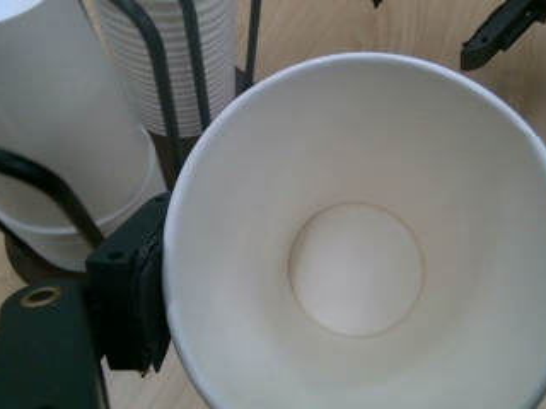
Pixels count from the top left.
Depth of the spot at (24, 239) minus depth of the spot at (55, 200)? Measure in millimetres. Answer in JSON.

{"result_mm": 60}

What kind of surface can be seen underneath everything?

A light wood-look surface

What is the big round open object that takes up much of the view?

A paper cup

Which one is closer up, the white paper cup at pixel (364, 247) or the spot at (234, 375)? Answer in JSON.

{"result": "spot at (234, 375)"}

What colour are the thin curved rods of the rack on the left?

The rods are dark, close to black.

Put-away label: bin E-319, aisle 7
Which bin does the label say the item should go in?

The label says it should go in bin E-319.

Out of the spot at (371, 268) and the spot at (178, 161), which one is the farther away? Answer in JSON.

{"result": "spot at (178, 161)"}

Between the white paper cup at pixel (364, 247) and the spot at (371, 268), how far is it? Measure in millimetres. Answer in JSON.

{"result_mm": 6}

